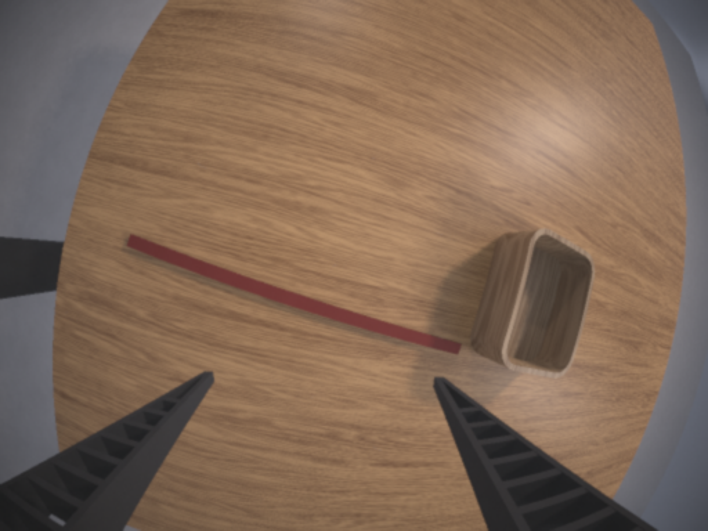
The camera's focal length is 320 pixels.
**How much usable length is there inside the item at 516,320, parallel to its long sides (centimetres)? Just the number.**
11.1

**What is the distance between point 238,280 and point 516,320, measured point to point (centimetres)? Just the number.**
25.1

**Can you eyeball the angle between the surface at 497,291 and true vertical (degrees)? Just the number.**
0

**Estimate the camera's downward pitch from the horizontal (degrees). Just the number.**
78

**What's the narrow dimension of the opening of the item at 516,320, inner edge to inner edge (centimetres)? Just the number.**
8.8

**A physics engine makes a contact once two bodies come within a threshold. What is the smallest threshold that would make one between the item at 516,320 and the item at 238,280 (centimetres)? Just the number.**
1.3

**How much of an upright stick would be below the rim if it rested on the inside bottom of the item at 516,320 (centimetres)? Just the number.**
4.4

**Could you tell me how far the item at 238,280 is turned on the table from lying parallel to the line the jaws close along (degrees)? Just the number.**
19

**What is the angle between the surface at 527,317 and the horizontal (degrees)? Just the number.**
0

